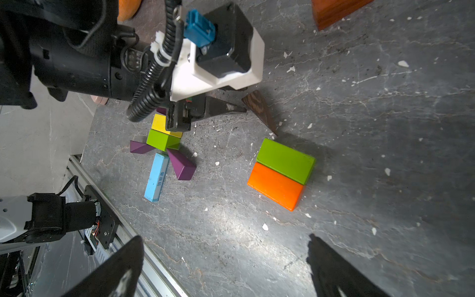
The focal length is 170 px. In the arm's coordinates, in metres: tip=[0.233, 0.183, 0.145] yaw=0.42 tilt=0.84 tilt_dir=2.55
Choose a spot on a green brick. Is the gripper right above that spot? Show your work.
Green brick: pixel (285, 161)
Where the gripper would land: (283, 214)
Gap right in the image ≈ 0.012 m
Gap up in the image ≈ 0.057 m
Image right, in the arm's axes = (cos(yaw), sin(yaw)) = (cos(0.42), sin(0.42)) = (0.913, 0.408)
Image up, in the arm's axes = (-sin(yaw), cos(yaw)) = (-0.408, 0.913)
Move = gap right · image right + gap up · image up = 0.012 · (0.913, 0.408) + 0.057 · (-0.408, 0.913) = (-0.012, 0.057) m
Target = tip + move = (0.233, 0.183) + (-0.012, 0.057) = (0.221, 0.240) m
Length of the move = √((-0.012)² + 0.057²) = 0.058 m
Lined up (within 0.02 m)? 0.058 ≥ 0.02, so no
